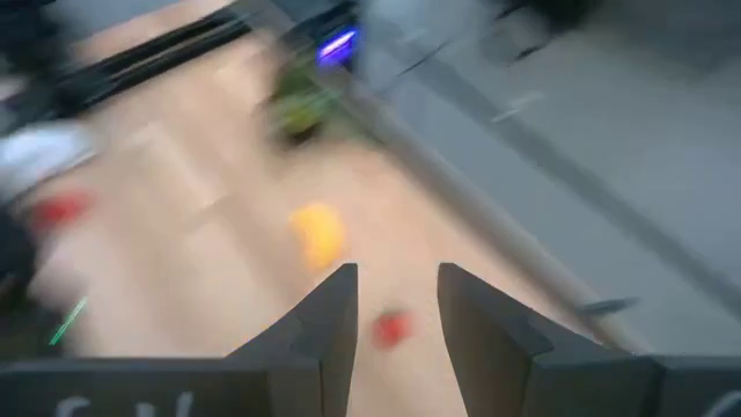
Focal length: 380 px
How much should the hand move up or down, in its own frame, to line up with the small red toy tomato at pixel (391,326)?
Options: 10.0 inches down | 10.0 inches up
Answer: 10.0 inches down
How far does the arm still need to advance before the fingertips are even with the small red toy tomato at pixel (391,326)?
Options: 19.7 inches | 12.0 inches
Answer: 12.0 inches
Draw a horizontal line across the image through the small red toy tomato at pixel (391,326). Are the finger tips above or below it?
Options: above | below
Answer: above
